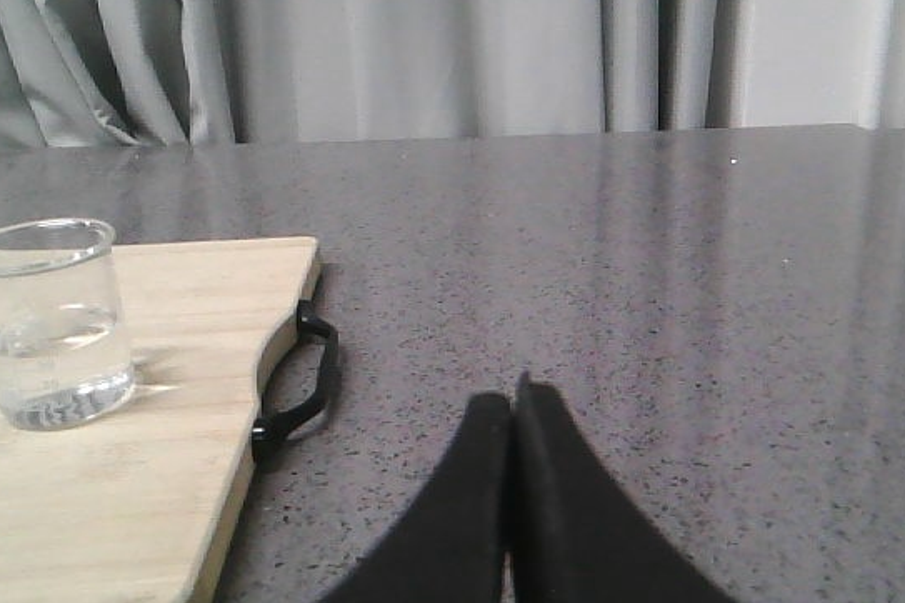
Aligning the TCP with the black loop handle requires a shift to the left.
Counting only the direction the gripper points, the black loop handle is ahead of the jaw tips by 14.9 centimetres.
